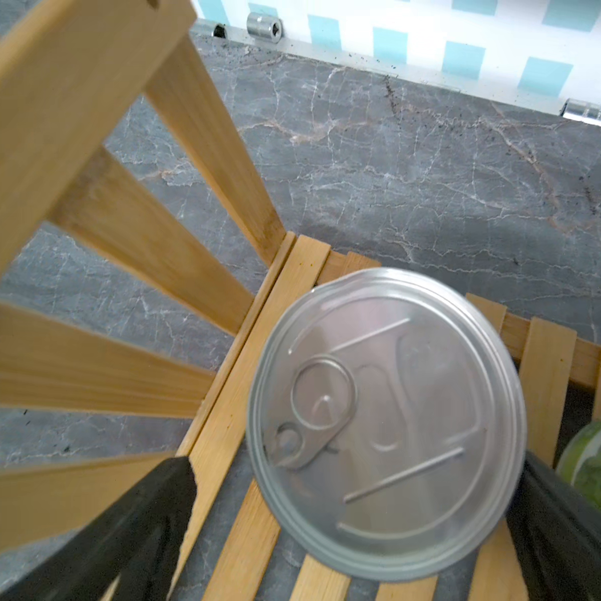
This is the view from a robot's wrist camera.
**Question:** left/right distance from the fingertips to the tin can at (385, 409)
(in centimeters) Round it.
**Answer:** 1 right

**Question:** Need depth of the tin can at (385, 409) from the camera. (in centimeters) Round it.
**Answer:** 9

